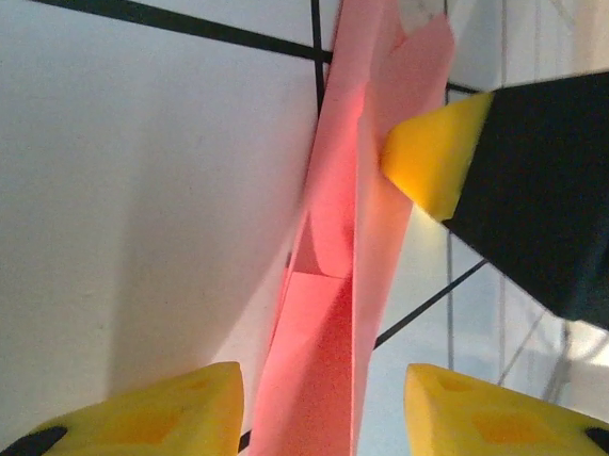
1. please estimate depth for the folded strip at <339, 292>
133 millimeters.
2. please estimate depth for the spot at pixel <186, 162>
91 millimeters.
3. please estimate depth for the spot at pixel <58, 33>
71 millimeters.
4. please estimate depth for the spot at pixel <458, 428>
63 millimeters.
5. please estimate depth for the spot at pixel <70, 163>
73 millimeters.
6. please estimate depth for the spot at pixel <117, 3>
78 millimeters.
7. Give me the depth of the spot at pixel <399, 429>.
178 millimeters.
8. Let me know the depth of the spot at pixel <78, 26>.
73 millimeters.
